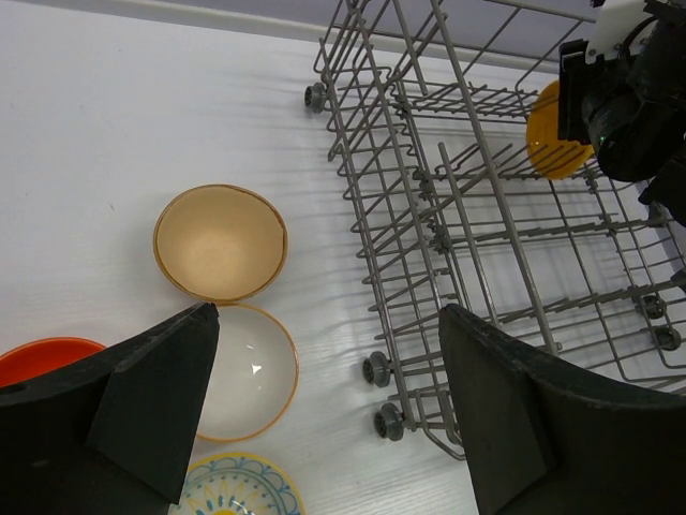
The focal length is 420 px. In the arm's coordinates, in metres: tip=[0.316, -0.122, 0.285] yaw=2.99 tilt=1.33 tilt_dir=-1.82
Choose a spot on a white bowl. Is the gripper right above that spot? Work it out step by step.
White bowl: at (253, 380)
Where the gripper would land: (235, 395)
Offset right in the image ≈ 0.015 m
Offset up in the image ≈ 0.014 m
Image right, in the arm's axes = (cos(yaw), sin(yaw)) = (cos(2.99), sin(2.99)) = (-0.989, 0.151)
Image up, in the arm's axes = (-sin(yaw), cos(yaw)) = (-0.151, -0.989)
Move = offset right * image right + offset up * image up = 0.015 * (-0.989, 0.151) + 0.014 * (-0.151, -0.989) = (-0.017, -0.012) m
New position = tip + move = (0.316, -0.122) + (-0.017, -0.012) = (0.299, -0.134) m
Length of the move = sqrt((-0.017)^2 + (-0.012)^2) = 0.021 m
Lined up (within 0.02 m)? 0.021 >= 0.02, so no
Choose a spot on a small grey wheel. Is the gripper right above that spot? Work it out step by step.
Small grey wheel: at (387, 418)
Where the gripper would land: (235, 395)
Offset right in the image ≈ 0.140 m
Offset up in the image ≈ -0.019 m
Image right, in the arm's axes = (cos(yaw), sin(yaw)) = (cos(2.99), sin(2.99)) = (-0.989, 0.151)
Image up, in the arm's axes = (-sin(yaw), cos(yaw)) = (-0.151, -0.989)
Move = offset right * image right + offset up * image up = 0.140 * (-0.989, 0.151) + (-0.019) * (-0.151, -0.989) = (-0.136, 0.040) m
New position = tip + move = (0.316, -0.122) + (-0.136, 0.040) = (0.180, -0.082) m
Length of the move = sqrt((-0.136)^2 + 0.040^2) = 0.142 m
Lined up (within 0.02 m)? 0.142 >= 0.02, so no
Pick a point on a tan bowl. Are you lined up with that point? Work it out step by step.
Tan bowl: at (220, 235)
Where the gripper would land: (235, 395)
Offset right in the image ≈ -0.032 m
Offset up in the image ≈ 0.150 m
Image right, in the arm's axes = (cos(yaw), sin(yaw)) = (cos(2.99), sin(2.99)) = (-0.989, 0.151)
Image up, in the arm's axes = (-sin(yaw), cos(yaw)) = (-0.151, -0.989)
Move = offset right * image right + offset up * image up = -0.032 * (-0.989, 0.151) + 0.150 * (-0.151, -0.989) = (0.009, -0.153) m
New position = tip + move = (0.316, -0.122) + (0.009, -0.153) = (0.325, -0.275) m
Length of the move = sqrt(0.009^2 + (-0.153)^2) = 0.153 m
Lined up (within 0.02 m)? 0.153 >= 0.02, so no
